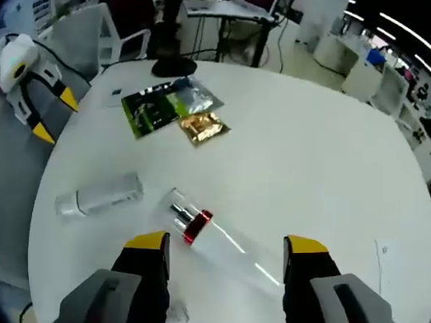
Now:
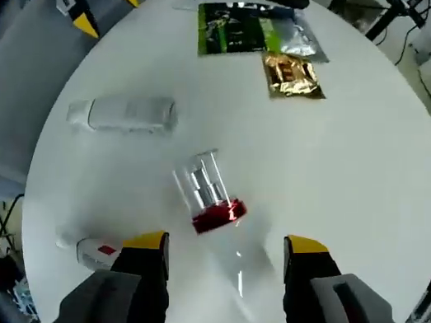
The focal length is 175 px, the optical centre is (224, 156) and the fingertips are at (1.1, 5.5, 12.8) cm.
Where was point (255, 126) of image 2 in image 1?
[194, 169]
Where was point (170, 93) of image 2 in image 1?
[128, 171]
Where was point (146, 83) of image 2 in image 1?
[108, 169]
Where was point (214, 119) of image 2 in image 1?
[166, 176]
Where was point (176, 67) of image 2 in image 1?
[125, 152]
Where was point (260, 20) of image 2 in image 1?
[167, 96]
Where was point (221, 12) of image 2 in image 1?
[139, 101]
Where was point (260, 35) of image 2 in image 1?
[171, 108]
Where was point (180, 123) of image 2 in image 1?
[145, 188]
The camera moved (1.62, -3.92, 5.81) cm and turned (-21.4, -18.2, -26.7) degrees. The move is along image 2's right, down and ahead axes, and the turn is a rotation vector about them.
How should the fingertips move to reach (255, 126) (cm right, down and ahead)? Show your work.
In image 1: (194, 169)
Lens distortion: small
With the camera's turn undone = (194, 169) rotated by (21.4, 18.2, 26.7) degrees = (262, 101)
Parallax in y = 101 - 126 = -25 px
Pixels from centre = 101 - 156 = -55 px
Depth = (focal length * move down - pixels from centre * move ahead) / parallax = (175 * (-3.92) - (-55) * 5.81) / (-25) = (-686 - (-319.55)) / (-25) = -366.45 / (-25) = 14.7 cm
Right of the camera ≈ 2.7 cm
Down from the camera ≈ -2.6 cm
From the fingertips = (right, down, depth) - fingertips = (2.7, -2.6, 14.7) - (1.1, 5.5, 12.8) = (1.6, -8.1, 1.9) cm
Between the fingers? no
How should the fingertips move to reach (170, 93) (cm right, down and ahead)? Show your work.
In image 1: (128, 171)
Lens distortion: too large to triangulate
Depth ≈ 15.2 cm
Right of the camera ≈ -5.1 cm
Down from the camera ≈ -6.0 cm
From the fingertips = (right, down, depth) - fingertips = (-5.1, -6.0, 15.2) - (1.1, 5.5, 12.8) = (-6.2, -11.5, 2.4) cm
Between the fingers? no
